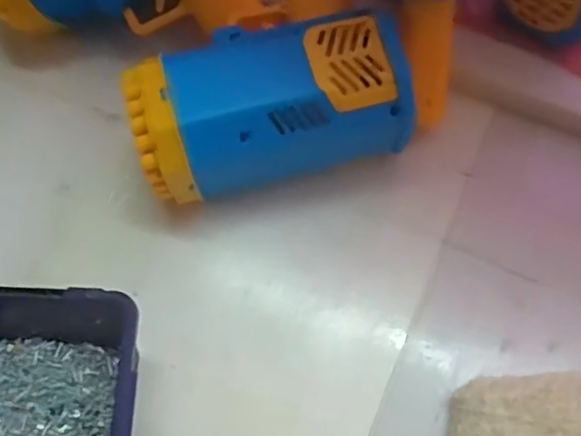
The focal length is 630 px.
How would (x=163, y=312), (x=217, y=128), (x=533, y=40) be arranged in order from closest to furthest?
(x=217, y=128)
(x=163, y=312)
(x=533, y=40)

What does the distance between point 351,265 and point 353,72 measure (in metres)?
0.109

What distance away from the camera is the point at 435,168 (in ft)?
1.295

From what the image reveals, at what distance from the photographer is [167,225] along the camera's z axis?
1.297ft

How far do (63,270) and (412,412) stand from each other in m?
0.219

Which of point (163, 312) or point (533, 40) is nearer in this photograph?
point (163, 312)

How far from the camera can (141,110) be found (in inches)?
13.49

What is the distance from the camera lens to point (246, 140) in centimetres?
34.7

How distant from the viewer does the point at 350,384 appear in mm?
345

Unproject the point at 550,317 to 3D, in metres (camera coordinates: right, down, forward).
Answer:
(0.152, 0.058, 0.353)

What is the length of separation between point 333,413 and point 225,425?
0.193 feet

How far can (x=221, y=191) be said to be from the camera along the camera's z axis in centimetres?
36.7

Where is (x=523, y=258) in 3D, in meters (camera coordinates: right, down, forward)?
(0.141, 0.024, 0.371)

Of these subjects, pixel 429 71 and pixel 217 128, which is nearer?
pixel 217 128

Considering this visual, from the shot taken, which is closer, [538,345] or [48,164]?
[538,345]

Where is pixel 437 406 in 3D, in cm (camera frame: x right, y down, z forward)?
(8.2, 10.5, 33.8)

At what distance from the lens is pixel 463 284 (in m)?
0.366

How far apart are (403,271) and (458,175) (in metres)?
0.074

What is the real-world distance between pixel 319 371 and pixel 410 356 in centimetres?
5.3

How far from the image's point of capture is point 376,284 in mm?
367

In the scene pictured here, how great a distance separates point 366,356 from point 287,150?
0.403 ft

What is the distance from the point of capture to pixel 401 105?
1.149ft

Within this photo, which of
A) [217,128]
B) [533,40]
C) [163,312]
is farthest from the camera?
[533,40]
